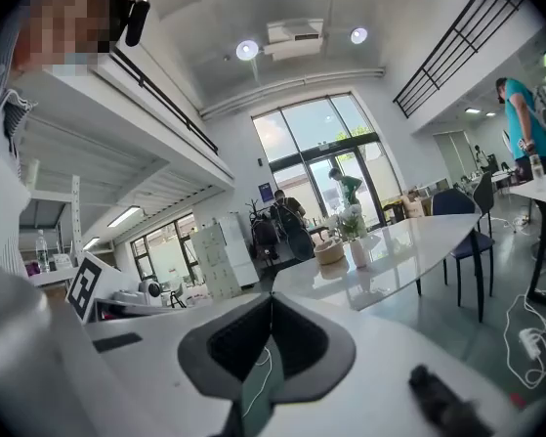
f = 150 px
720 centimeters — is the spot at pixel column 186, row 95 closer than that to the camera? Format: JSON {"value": true}
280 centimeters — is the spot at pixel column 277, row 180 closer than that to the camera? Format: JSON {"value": false}
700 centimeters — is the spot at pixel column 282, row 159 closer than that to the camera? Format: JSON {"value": true}
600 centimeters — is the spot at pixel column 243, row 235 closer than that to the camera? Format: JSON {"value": true}
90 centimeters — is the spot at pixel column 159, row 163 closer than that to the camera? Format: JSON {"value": false}
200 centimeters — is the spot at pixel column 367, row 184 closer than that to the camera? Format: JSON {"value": false}
